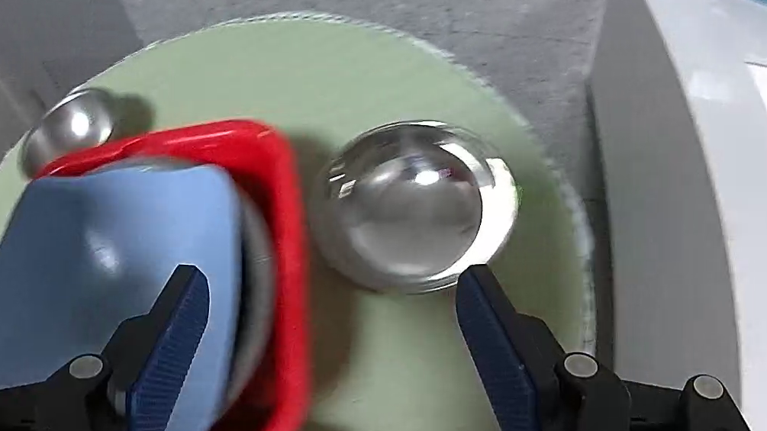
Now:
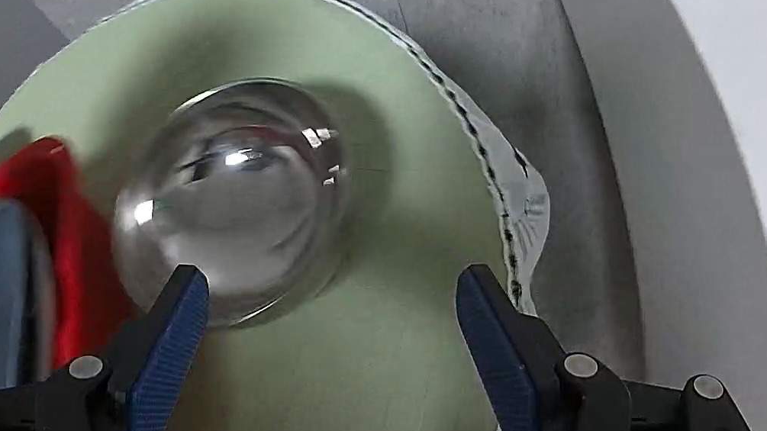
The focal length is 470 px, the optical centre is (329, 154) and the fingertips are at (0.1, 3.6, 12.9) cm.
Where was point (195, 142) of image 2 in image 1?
[395, 159]
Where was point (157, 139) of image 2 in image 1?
[359, 143]
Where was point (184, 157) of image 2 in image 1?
[383, 168]
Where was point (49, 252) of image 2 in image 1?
[263, 215]
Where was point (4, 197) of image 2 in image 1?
[184, 158]
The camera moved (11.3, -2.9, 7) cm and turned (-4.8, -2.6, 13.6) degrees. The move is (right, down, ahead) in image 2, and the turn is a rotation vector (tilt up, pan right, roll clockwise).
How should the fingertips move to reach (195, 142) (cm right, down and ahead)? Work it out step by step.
Match in image 1: (395, 159)
Lens distortion: small
Without the rotation = (395, 159) rotated by (4.8, 2.6, -13.6) degrees = (412, 101)
Parallax in x = 412 - 195 = 217 px
Pixels from centre = 412 - 329 = 83 px
Depth = (focal length * move right - pixels from centre * move ahead) / parallax = (470 * 11.3 - 83 * 7) / 217 = (5311 - 581) / 217 = 4730 / 217 = 21.8 cm
Right of the camera: about -6.4 cm
Down from the camera: about -0.6 cm
Offset = (right, down, depth) - fingertips = (-6.4, -0.6, 21.8) - (0.1, 3.6, 12.9) = (-6.5, -4.2, 8.9) cm
Between the fingers? no
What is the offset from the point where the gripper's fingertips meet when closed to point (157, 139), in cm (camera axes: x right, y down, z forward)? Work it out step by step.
Match in image 1: (359, 143)
Lens distortion: small
Without the rotation = (359, 143) rotated by (4.8, 2.6, -13.6) degrees = (372, 94)
Parallax in x = 372 - 157 = 215 px
Pixels from centre = 372 - 329 = 43 px
Depth = (focal length * move right - pixels from centre * move ahead) / parallax = (470 * 11.3 - 43 * 7) / 215 = (5311 - 301) / 215 = 5010 / 215 = 23.3 cm
Right of the camera: about -8.9 cm
Down from the camera: about -0.8 cm
Offset = (right, down, depth) - fingertips = (-8.9, -0.8, 23.3) - (0.1, 3.6, 12.9) = (-9.0, -4.4, 10.4) cm
Between the fingers? no
